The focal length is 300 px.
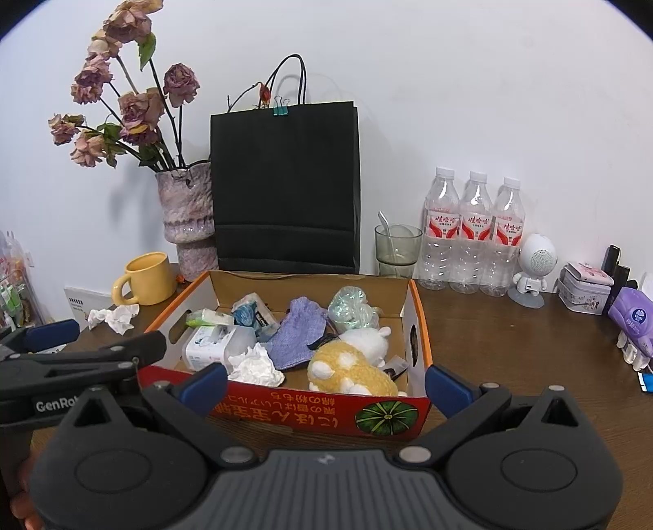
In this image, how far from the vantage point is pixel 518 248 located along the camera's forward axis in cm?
47.3

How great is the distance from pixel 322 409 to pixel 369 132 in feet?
1.515

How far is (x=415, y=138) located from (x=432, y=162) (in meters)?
0.053

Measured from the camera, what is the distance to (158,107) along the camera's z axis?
0.362 m

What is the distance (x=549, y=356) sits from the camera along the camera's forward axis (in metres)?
0.369

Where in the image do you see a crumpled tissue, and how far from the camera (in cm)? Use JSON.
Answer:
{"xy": [257, 367], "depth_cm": 33.0}

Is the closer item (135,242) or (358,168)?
(358,168)

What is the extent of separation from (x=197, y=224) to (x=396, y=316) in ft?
1.306

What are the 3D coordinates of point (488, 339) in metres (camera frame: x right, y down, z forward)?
(0.249, 0.071, 0.419)

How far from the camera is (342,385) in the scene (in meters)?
0.295

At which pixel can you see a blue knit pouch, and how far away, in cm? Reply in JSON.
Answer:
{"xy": [300, 332], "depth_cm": 40.2}

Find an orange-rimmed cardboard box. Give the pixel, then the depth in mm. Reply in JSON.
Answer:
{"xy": [420, 322], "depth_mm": 343}

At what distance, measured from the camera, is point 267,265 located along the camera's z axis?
20.86 inches

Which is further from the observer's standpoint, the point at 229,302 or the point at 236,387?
the point at 229,302

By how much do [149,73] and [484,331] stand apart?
2.923 feet

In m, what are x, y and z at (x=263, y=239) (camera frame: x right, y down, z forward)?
(-0.111, -0.093, 0.509)

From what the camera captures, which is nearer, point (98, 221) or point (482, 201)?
point (482, 201)

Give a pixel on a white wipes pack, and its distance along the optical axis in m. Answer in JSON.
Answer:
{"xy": [212, 345], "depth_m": 0.350}

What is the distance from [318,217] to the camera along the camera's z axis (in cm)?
47.0

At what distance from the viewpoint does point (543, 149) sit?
1.353ft

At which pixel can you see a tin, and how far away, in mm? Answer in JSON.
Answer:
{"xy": [584, 288], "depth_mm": 439}

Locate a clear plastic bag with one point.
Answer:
[351, 310]

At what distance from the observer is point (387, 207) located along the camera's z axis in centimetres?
55.2
